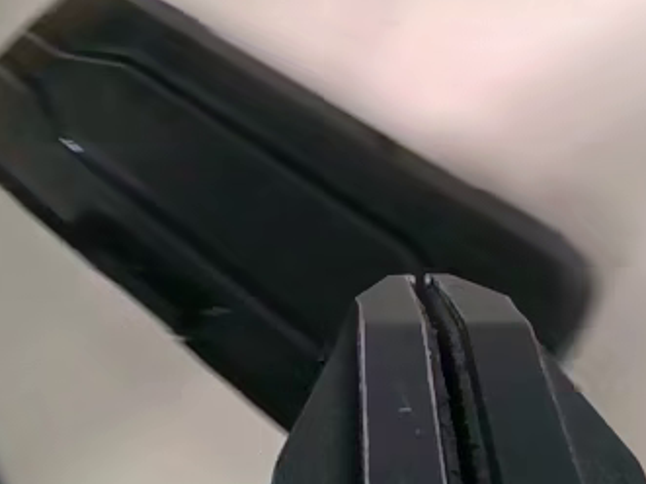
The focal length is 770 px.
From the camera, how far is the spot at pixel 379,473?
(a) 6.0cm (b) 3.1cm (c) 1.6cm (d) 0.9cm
(a) 6.0cm
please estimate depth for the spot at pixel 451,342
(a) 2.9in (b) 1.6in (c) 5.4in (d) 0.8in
(a) 2.9in
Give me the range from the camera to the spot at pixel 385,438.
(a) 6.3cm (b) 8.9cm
(a) 6.3cm
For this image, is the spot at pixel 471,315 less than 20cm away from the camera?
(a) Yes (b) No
(a) Yes
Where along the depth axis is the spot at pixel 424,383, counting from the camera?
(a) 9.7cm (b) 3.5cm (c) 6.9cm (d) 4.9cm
(c) 6.9cm
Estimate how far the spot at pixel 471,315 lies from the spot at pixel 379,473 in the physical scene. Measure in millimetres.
22mm
